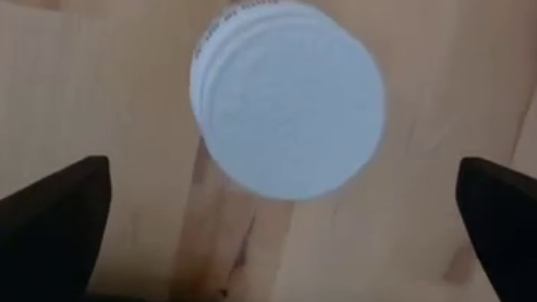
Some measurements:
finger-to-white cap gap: 0.8 inches
